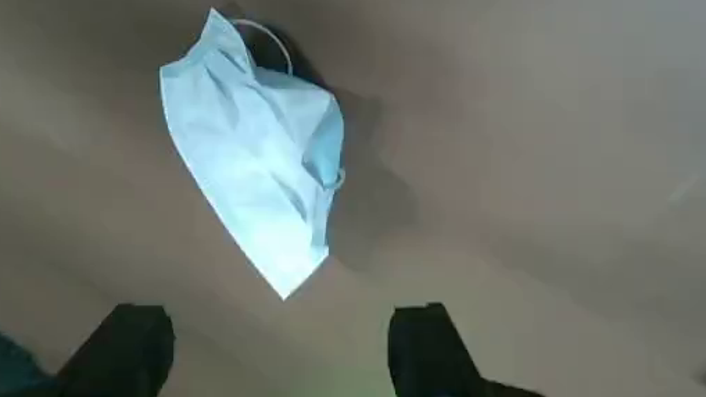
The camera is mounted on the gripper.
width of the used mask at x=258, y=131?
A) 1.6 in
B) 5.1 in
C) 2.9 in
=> B
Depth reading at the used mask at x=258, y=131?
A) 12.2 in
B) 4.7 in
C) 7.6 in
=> A
